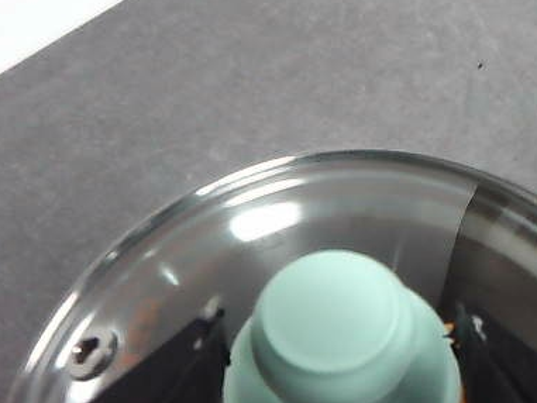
Question: If your gaze crosses the photo side to side and lands on the mint-green knob located at (341, 379) earlier than the lid located at (461, 234), which edge is it heading toward, left or right?
Answer: Right

Question: If the image is rotated 180 degrees, which side of the lid located at (461, 234) does the mint-green knob located at (341, 379) end up on: left or right?
Answer: Right

Question: To drag a selection box from the center of the lid located at (461, 234) to the center of the mint-green knob located at (341, 379) in top-origin pixel coordinates, would the y displacement be positive or negative?
Answer: Positive

